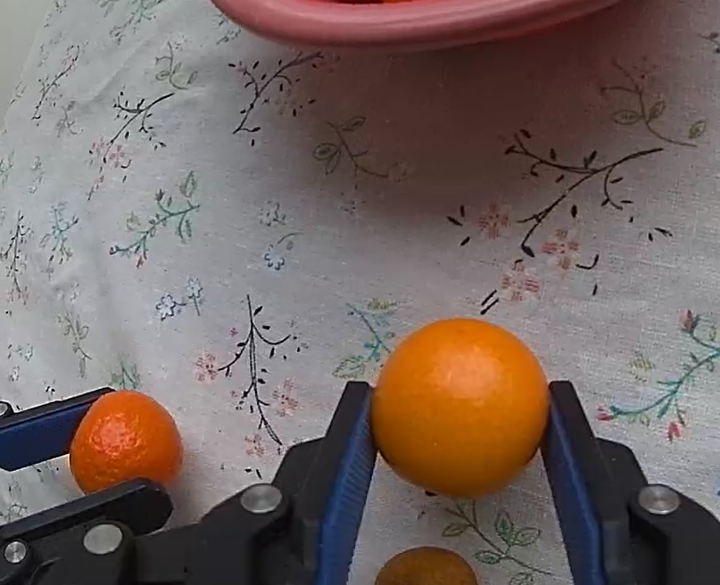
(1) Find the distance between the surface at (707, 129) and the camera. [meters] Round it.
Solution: 0.12
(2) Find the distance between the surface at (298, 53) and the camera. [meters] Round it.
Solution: 0.19
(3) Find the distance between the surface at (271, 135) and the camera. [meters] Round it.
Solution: 0.19
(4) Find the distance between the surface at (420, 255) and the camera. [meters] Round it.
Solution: 0.16
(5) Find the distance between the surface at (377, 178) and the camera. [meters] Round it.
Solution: 0.17
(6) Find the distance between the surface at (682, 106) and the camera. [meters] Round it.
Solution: 0.13
